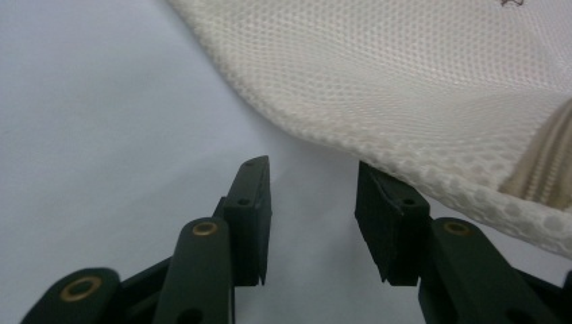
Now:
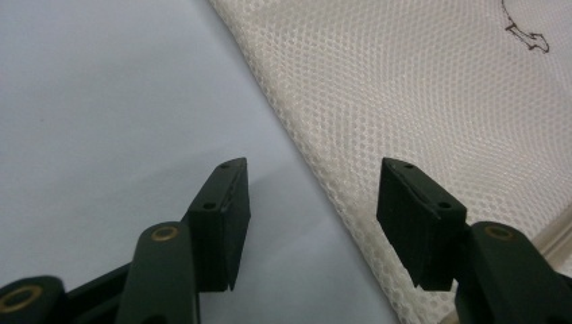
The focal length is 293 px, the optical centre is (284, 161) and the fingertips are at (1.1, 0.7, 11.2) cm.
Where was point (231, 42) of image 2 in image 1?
[190, 34]
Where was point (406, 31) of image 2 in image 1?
[365, 3]
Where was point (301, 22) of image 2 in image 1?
[255, 7]
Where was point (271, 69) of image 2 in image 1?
[230, 54]
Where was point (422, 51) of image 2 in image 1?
[386, 19]
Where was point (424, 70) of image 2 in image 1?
[389, 38]
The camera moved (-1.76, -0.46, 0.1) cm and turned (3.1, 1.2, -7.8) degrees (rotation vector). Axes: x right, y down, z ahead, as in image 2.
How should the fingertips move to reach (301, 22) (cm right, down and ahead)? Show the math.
Match in image 1: (255, 7)
Lens distortion: small
Corrected for the turn = (255, 7) rotated by (-3.1, -1.2, 7.8) degrees = (269, 24)
Shift in x = 269 - 301 = -32 px
Pixels from centre = 269 - 284 = -15 px
Depth = (focal length * move right - pixels from centre * move ahead) / shift = (293 * (-1.76) - (-15) * 0.1) / (-32) = (-515.68 - (-1.5)) / (-32) = -514.18 / (-32) = 16.1 cm
Right of the camera = (x - centre x) * depth / focal length = (301 - 284) * 16.1 / 293 = 0.9 cm
Down from the camera = (y - centre y) * depth / focal length = (22 - 161) * 16.1 / 293 = -7.6 cm
From the fingertips = (right, down, depth) - fingertips = (0.9, -7.6, 16.1) - (1.1, 0.7, 11.2) = (-0.2, -8.3, 4.9) cm
Would closing now pinch that exact spot? no
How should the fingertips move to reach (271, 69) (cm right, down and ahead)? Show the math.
Match in image 1: (230, 54)
Lens distortion: small
Corrected for the turn = (230, 54) rotated by (-3.1, -1.2, 7.8) degrees = (238, 65)
Shift in x = 238 - 271 = -33 px
Pixels from centre = 238 - 284 = -46 px
Depth = (focal length * move right - pixels from centre * move ahead) / shift = (293 * (-1.76) - (-46) * 0.1) / (-33) = (-515.68 - (-4.6)) / (-33) = -511.08 / (-33) = 15.5 cm
Right of the camera = (x - centre x) * depth / focal length = (271 - 284) * 15.5 / 293 = -0.7 cm
Down from the camera = (y - centre y) * depth / focal length = (69 - 161) * 15.5 / 293 = -4.9 cm
From the fingertips = (right, down, depth) - fingertips = (-0.7, -4.9, 15.5) - (1.1, 0.7, 11.2) = (-1.8, -5.6, 4.3) cm
Would closing now pinch that exact spot? no
